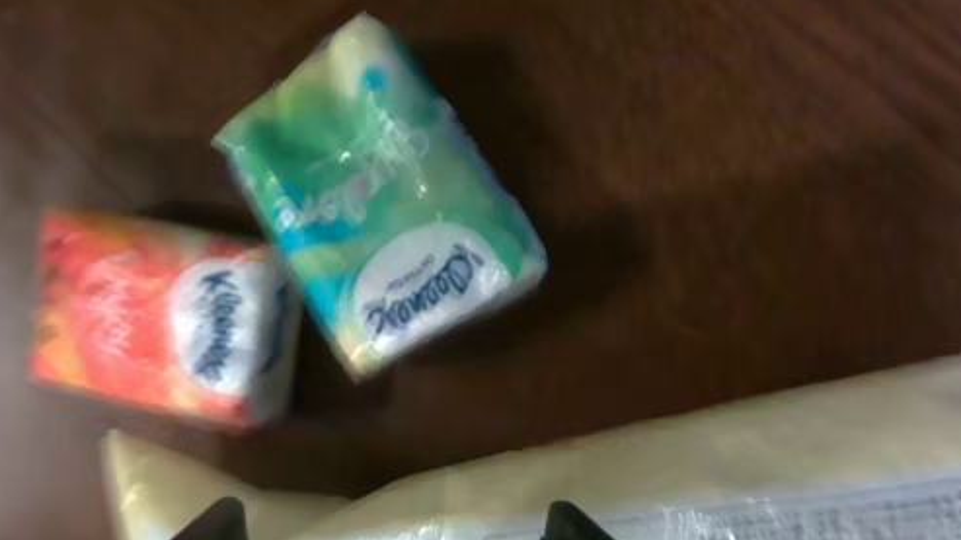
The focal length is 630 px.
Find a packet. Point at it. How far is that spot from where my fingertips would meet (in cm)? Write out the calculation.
Where the fingertips would meet: at (390, 532), depth: about 9.5 cm
Packet: at (170, 301), depth: about 16.5 cm
Forward = object depth - fingertip depth = 16.5 - 9.5 = 7.0 cm
Right of the fingertips: about -5.7 cm
Down from the fingertips: about -3.4 cm
Total distance = sqrt(forward^2 + right^2 + down^2) = sqrt(7.0^2 + (-5.7)^2 + (-3.4)^2) = 9.6 cm
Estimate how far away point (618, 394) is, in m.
0.16
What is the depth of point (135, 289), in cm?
16.8
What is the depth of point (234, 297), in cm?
16.1
